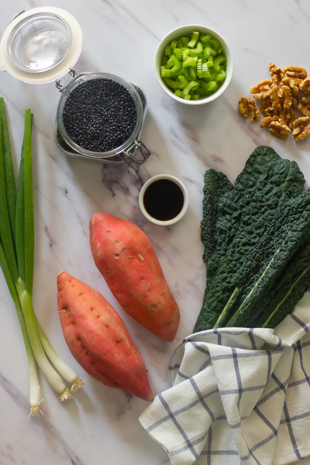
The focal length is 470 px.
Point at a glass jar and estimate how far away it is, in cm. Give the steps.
Location: (118, 152)
Edges: (57, 80), (144, 162)
Apparent size = √((144 - 57)² + (162 - 80)²) = 120 px
Actual size ≈ 12.5 cm
Distance = focal length × actual size / apparent size = 470 × 12.5 / 120 = 49.0 cm
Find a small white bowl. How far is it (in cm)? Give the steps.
Location: (187, 32)
Edges: (165, 35), (224, 90)
Apparent size = √((224 - 165)² + (90 - 35)²) = 81 px
Actual size ≈ 8.8 cm
Distance = focal length × actual size / apparent size = 470 × 8.8 / 81 = 51.1 cm
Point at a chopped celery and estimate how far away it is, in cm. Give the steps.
Location: (193, 65)
Edges: (173, 91), (215, 38)
Apparent size = √((215 - 173)² + (91 - 38)²) = 68 px
Actual size ≈ 7.4 cm
Distance = focal length × actual size / apparent size = 470 × 7.4 / 68 = 51.1 cm
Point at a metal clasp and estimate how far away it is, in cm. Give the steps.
Location: (132, 152)
Edges: (129, 166), (142, 142)
Apparent size = √((142 - 129)² + (166 - 142)²) = 27 px
Actual size ≈ 2.9 cm
Distance = focal length × actual size / apparent size = 470 × 2.9 / 27 = 50.5 cm
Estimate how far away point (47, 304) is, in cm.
54.2
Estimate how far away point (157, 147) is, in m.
0.543
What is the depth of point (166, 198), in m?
0.526
